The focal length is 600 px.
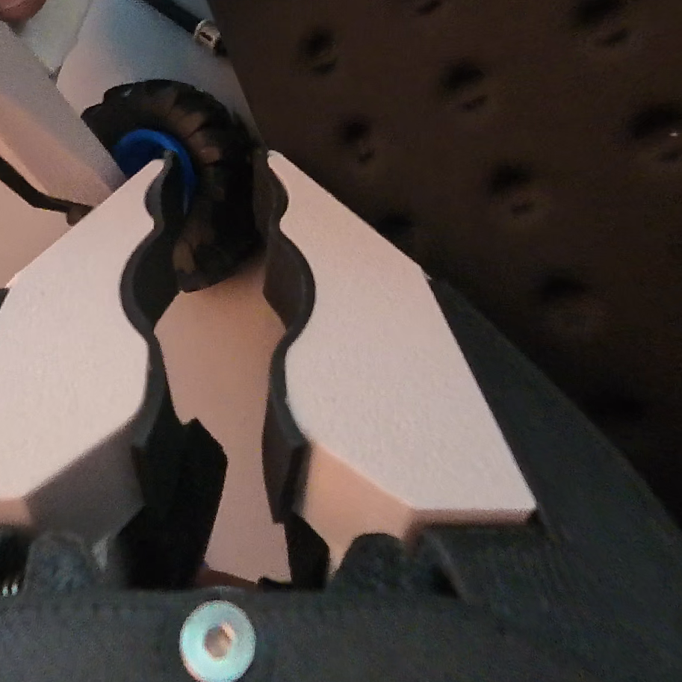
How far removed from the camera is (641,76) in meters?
0.103

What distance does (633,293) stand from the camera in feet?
0.367

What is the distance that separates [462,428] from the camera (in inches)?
3.11

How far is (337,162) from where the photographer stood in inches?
4.89

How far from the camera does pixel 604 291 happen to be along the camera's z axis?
0.372 feet

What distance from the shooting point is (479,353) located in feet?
0.290

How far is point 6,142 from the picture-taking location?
11.2 cm

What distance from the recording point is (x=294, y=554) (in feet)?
0.568
